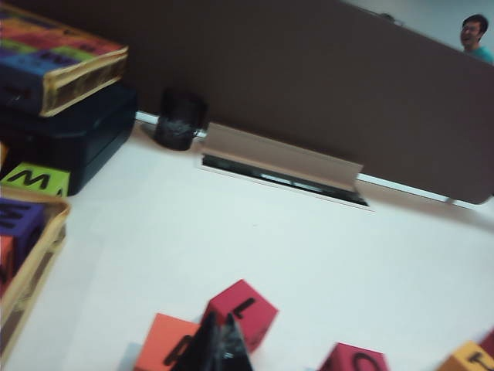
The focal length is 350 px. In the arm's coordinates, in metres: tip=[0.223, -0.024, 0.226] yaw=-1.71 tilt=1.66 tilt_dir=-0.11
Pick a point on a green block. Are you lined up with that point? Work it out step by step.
Green block: at (42, 179)
Going straight down, the gripper lands: below the image
Offset right in the image ≈ -0.201 m
Offset up in the image ≈ 0.294 m
Image right, in the arm's axes = (cos(yaw), sin(yaw)) = (cos(-1.71), sin(-1.71)) = (-0.139, -0.990)
Image up, in the arm's axes = (-sin(yaw), cos(yaw)) = (0.990, -0.139)
Move = offset right * image right + offset up * image up = -0.201 * (-0.139, -0.990) + 0.294 * (0.990, -0.139) = (0.319, 0.158) m
Goal = tip + move = (0.223, -0.024) + (0.319, 0.158) = (0.542, 0.134) m
Length of the move = sqrt(0.319^2 + 0.158^2) = 0.356 m
Lined up (within 0.02 m)? 0.356 >= 0.02, so no
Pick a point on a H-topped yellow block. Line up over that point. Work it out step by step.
H-topped yellow block: at (468, 357)
Going straight down, the gripper lands: below the image
Offset right in the image ≈ 0.303 m
Offset up in the image ≈ 0.206 m
Image right, in the arm's axes = (cos(yaw), sin(yaw)) = (cos(-1.71), sin(-1.71)) = (-0.139, -0.990)
Image up, in the arm's axes = (-sin(yaw), cos(yaw)) = (0.990, -0.139)
Move = offset right * image right + offset up * image up = 0.303 * (-0.139, -0.990) + 0.206 * (0.990, -0.139) = (0.162, -0.329) m
Goal = tip + move = (0.223, -0.024) + (0.162, -0.329) = (0.385, -0.353) m
Length of the move = sqrt(0.162^2 + (-0.329)^2) = 0.367 m
Lined up before the move (within 0.02 m)? 0.367 >= 0.02, so no
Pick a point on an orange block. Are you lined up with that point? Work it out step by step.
Orange block: at (170, 334)
Going straight down, the gripper lands: below the image
Offset right in the image ≈ -0.014 m
Offset up in the image ≈ 0.139 m
Image right, in the arm's axes = (cos(yaw), sin(yaw)) = (cos(-1.71), sin(-1.71)) = (-0.139, -0.990)
Image up, in the arm's axes = (-sin(yaw), cos(yaw)) = (0.990, -0.139)
Move = offset right * image right + offset up * image up = -0.014 * (-0.139, -0.990) + 0.139 * (0.990, -0.139) = (0.140, -0.005) m
Goal = tip + move = (0.223, -0.024) + (0.140, -0.005) = (0.363, -0.029) m
Length of the move = sqrt(0.140^2 + (-0.005)^2) = 0.140 m
Lined up (within 0.02 m)? 0.140 >= 0.02, so no
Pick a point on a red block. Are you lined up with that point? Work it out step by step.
Red block: at (345, 357)
Going straight down, the gripper lands: below the image
Offset right in the image ≈ 0.144 m
Offset up in the image ≈ 0.161 m
Image right, in the arm's axes = (cos(yaw), sin(yaw)) = (cos(-1.71), sin(-1.71)) = (-0.139, -0.990)
Image up, in the arm's axes = (-sin(yaw), cos(yaw)) = (0.990, -0.139)
Move = offset right * image right + offset up * image up = 0.144 * (-0.139, -0.990) + 0.161 * (0.990, -0.139) = (0.139, -0.165) m
Goal = tip + move = (0.223, -0.024) + (0.139, -0.165) = (0.362, -0.189) m
Length of the move = sqrt(0.139^2 + (-0.165)^2) = 0.216 m
Lined up (within 0.02 m)? 0.216 >= 0.02, so no
